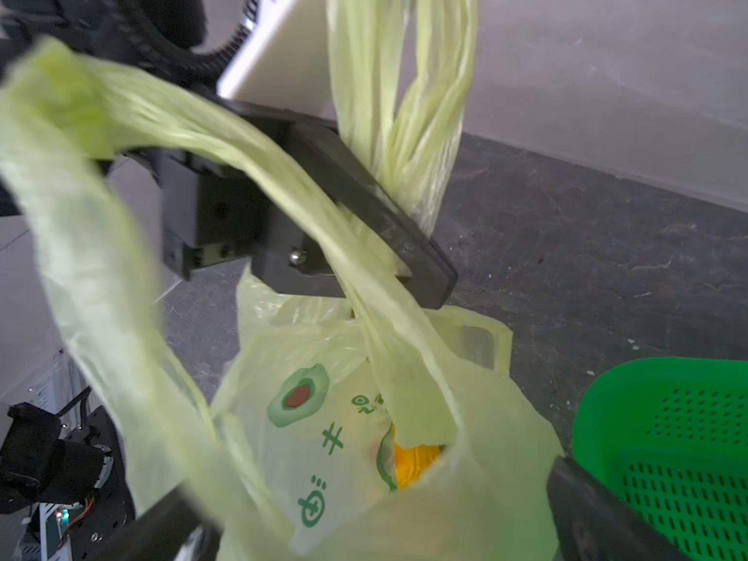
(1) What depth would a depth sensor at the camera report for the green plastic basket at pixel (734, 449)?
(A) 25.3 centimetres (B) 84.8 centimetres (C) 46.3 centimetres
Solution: (A) 25.3 centimetres
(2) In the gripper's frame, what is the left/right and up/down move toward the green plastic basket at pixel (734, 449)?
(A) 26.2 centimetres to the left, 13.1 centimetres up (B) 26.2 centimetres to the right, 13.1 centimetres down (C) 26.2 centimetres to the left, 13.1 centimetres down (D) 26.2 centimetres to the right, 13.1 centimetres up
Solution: (B) 26.2 centimetres to the right, 13.1 centimetres down
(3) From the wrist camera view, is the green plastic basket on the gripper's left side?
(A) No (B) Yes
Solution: (A) No
